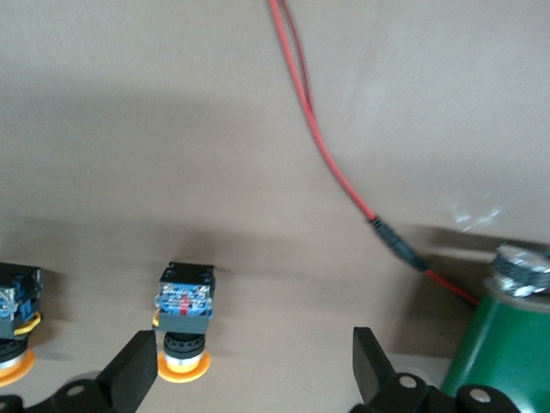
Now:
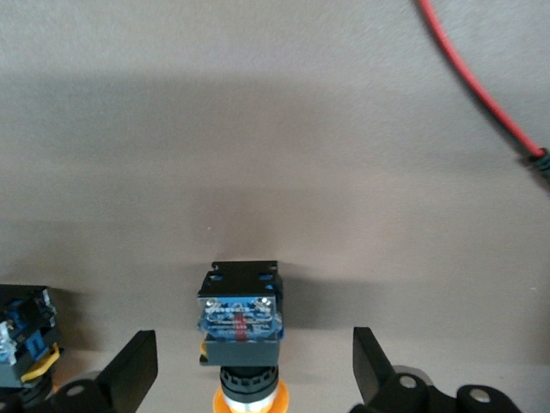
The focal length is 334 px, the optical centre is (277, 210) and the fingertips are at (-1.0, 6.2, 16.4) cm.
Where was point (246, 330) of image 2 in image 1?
[187, 307]
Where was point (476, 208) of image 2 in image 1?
[340, 246]
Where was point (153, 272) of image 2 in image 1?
[125, 264]
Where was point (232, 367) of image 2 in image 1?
[174, 333]
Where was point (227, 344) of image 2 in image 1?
[173, 316]
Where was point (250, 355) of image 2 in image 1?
[188, 325]
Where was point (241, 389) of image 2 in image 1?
[178, 349]
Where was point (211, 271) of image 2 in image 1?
[168, 267]
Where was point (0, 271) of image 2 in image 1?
[7, 252]
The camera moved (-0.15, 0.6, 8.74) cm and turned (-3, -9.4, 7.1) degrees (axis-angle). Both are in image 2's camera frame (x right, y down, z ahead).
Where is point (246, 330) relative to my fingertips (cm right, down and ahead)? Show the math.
Match in image 1: (187, 307)
Lens distortion: small
Without the rotation = (187, 307) rotated by (3, 9.4, -7.1) degrees = (255, 293)
Parallax in y = 293 − 330 = -37 px
Pixels from centre = 293 − 210 = 83 px
Depth = (focal length × move down − pixels from centre × move ahead) ÷ parallax = (334 × 0.6 − 83 × 8.74) ÷ (-37) = (200.4 − 725.42) ÷ (-37) = -525.02 ÷ (-37) = 14.2 cm
Right of the camera = (x − centre x) × depth ÷ focal length = (246 − 277) × 14.2 ÷ 334 = -1.3 cm
Down from the camera = (y − centre y) × depth ÷ focal length = (330 − 210) × 14.2 ÷ 334 = 5.1 cm
Offset = (right, down, depth) − fingertips = (-1.3, 5.1, 14.2) − (-1.0, 6.2, 16.4) = (-0.3, -1.1, -2.2) cm
Between the fingers? maybe
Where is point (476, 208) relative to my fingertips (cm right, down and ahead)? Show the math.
Match in image 1: (340, 246)
Lens distortion: small
Without the rotation = (340, 246) rotated by (3, 9.4, -7.1) degrees = (402, 218)
Parallax in x = 402 − 476 = -74 px
Pixels from centre = 402 − 277 = 125 px
Depth = (focal length × move right − pixels from centre × move ahead) ÷ parallax = (334 × (-0.15) − 125 × 8.74) ÷ (-74) = (-50.1 − 1092.5) ÷ (-74) = -1142.6 ÷ (-74) = 15.4 cm
Right of the camera = (x − centre x) × depth ÷ focal length = (476 − 277) × 15.4 ÷ 334 = 9.2 cm
Down from the camera = (y − centre y) × depth ÷ focal length = (208 − 210) × 15.4 ÷ 334 = -0.1 cm
Offset = (right, down, depth) − fingertips = (9.2, -0.1, 15.4) − (-1.0, 6.2, 16.4) = (10.2, -6.3, -1.0) cm
Between the fingers? no
